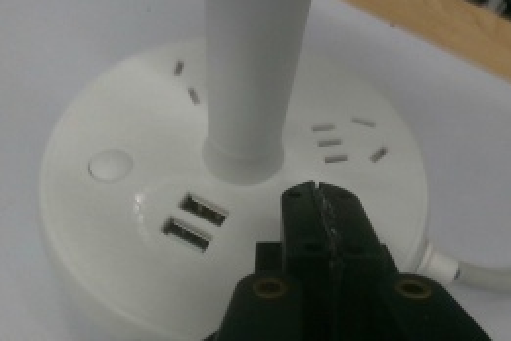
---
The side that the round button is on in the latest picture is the left.
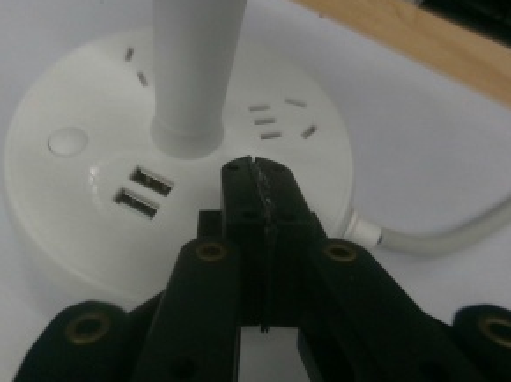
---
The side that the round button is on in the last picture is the left.
